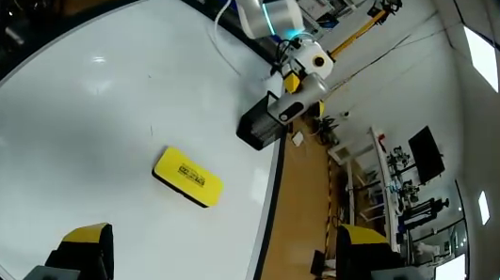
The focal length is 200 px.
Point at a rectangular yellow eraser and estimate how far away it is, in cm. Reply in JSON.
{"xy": [175, 170], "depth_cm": 28.5}
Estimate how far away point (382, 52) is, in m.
1.716
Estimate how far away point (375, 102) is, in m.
2.243
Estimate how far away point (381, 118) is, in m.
2.366
